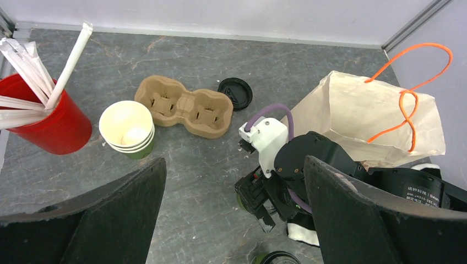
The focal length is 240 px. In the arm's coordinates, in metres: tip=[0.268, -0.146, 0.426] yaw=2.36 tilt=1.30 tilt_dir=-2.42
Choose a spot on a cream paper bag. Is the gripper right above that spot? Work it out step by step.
Cream paper bag: at (347, 110)
Spot straight below the gripper: (193, 215)
Offset right in the image: about 0.306 m
Offset up in the image: about 0.205 m
Image right, in the arm's axes = (cos(yaw), sin(yaw)) = (cos(2.36), sin(2.36)) = (-0.710, 0.704)
Image up, in the arm's axes = (-sin(yaw), cos(yaw)) = (-0.704, -0.710)
Move = offset right * image right + offset up * image up = 0.306 * (-0.710, 0.704) + 0.205 * (-0.704, -0.710) = (-0.362, 0.070) m
New position = tip + move = (0.268, -0.146) + (-0.362, 0.070) = (-0.094, -0.076) m
Length of the move = sqrt((-0.362)^2 + 0.070^2) = 0.369 m
Lined up (within 0.02 m)? 0.369 >= 0.02, so no
